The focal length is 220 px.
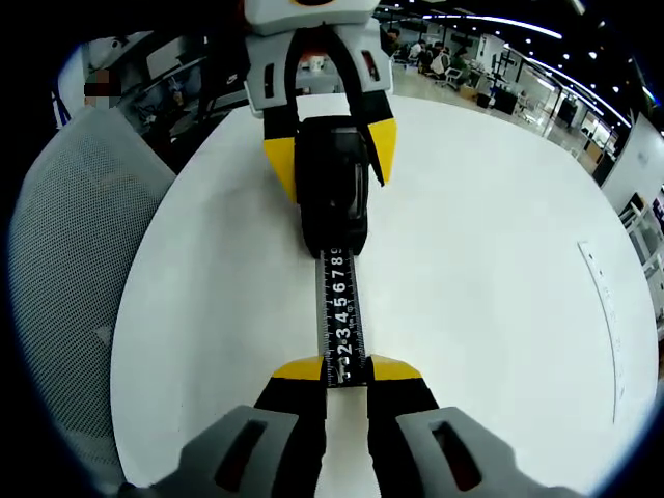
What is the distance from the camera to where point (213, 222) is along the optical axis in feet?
0.62

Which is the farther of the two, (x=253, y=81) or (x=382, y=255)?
(x=382, y=255)

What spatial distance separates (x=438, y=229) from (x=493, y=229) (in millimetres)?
69

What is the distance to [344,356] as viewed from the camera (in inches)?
4.61

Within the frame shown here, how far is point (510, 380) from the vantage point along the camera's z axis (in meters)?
0.11

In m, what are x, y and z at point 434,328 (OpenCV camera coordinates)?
(0.065, 0.051, 0.137)

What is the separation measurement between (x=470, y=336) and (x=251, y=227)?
20.0cm

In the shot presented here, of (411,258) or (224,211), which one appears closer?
(411,258)

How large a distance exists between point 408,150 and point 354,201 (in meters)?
0.18

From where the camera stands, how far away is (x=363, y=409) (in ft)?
0.36

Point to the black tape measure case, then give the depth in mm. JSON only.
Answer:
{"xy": [332, 186], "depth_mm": 125}

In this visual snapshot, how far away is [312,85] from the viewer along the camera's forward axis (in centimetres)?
76.1

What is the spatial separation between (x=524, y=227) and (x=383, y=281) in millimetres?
195

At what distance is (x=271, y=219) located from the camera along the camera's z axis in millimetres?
189

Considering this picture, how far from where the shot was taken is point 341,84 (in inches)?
29.71

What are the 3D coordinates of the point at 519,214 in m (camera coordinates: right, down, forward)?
(0.221, -0.051, 0.203)

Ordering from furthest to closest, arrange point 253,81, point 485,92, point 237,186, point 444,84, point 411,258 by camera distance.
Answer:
point 444,84 → point 485,92 → point 237,186 → point 411,258 → point 253,81

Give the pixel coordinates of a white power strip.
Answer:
[613,327]

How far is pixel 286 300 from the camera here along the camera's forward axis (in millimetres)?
149
